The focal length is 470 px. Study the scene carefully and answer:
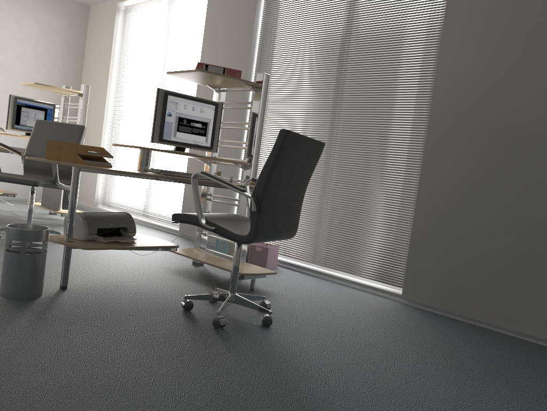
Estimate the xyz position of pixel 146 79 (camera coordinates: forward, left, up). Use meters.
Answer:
(6.38, 1.71, 1.69)

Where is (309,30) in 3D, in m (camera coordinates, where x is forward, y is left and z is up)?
(4.42, -0.34, 1.63)

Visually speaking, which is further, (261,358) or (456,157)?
(456,157)

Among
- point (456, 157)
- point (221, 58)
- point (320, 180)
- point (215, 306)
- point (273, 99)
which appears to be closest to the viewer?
point (215, 306)

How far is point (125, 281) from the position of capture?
3.11 metres

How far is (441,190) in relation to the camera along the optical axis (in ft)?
11.3

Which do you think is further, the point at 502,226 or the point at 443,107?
the point at 443,107

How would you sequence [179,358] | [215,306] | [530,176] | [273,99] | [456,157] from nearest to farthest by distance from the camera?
1. [179,358]
2. [215,306]
3. [530,176]
4. [456,157]
5. [273,99]

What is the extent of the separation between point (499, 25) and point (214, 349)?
283 centimetres

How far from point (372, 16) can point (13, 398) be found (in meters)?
3.70

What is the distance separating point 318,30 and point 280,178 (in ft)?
8.03

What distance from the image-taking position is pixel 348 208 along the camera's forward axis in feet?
13.3

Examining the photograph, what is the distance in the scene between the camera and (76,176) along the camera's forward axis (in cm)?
271

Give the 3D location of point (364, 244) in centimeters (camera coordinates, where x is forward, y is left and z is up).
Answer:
(394, -75, -33)

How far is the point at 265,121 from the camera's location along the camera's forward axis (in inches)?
187

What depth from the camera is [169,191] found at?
5927 millimetres

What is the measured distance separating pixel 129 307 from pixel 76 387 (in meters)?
0.95

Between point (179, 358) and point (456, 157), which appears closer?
point (179, 358)

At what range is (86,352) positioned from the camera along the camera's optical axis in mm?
1920

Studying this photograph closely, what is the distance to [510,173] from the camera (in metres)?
3.15

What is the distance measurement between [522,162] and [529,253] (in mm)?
596

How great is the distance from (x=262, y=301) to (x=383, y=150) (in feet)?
5.67

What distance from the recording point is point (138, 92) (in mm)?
6502
